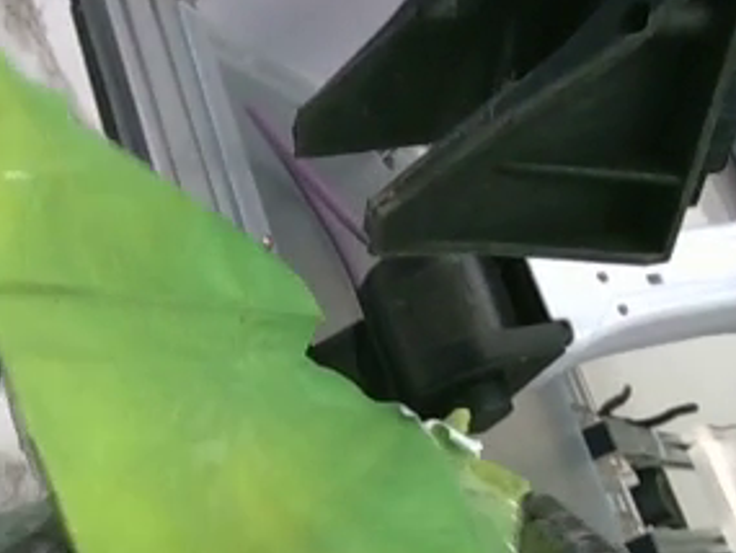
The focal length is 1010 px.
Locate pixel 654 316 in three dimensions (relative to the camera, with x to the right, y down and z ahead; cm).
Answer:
(13.6, 2.0, 48.1)

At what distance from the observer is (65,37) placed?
537 millimetres

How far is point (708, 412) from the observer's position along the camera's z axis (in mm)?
1088

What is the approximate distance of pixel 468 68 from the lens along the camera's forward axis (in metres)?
0.310

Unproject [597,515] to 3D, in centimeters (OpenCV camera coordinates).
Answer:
(20.3, 21.0, 87.4)

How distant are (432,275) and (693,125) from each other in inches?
8.25

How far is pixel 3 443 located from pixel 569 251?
22.2cm

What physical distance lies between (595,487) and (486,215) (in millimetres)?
706

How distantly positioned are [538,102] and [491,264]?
0.225m

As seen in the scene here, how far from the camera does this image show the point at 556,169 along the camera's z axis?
0.253 m

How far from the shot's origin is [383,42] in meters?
0.297

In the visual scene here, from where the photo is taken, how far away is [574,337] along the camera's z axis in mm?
460

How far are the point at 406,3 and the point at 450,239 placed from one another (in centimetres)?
8.2

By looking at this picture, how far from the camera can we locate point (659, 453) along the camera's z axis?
0.996 m

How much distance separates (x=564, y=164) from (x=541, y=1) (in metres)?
0.074

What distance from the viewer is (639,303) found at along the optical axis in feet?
1.574

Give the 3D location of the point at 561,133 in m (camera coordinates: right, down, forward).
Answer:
(0.047, -0.034, 0.249)

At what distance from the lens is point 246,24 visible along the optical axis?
0.712 meters
